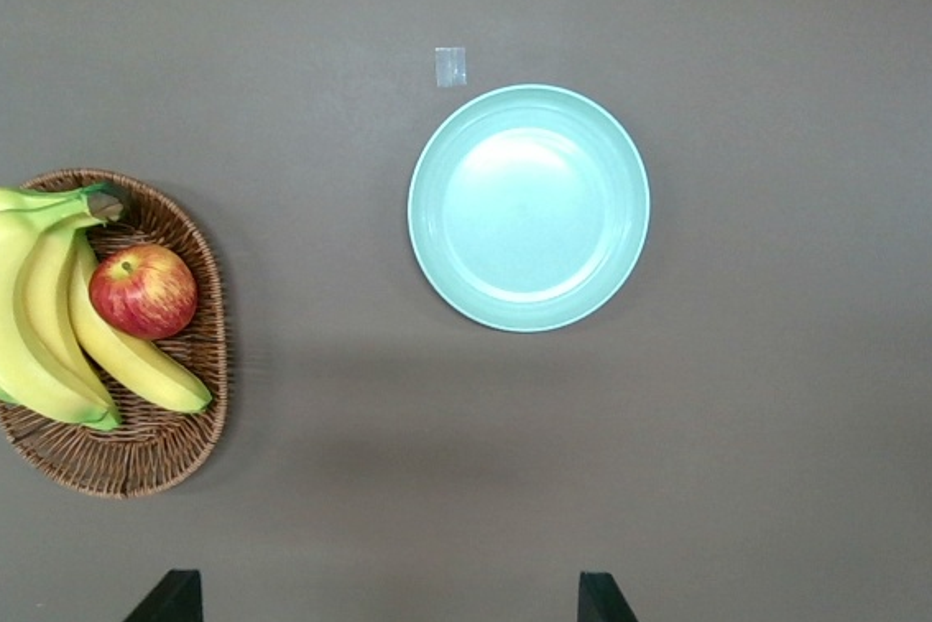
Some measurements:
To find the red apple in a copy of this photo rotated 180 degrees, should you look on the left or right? Right.
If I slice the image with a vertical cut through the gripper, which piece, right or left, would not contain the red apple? Right.
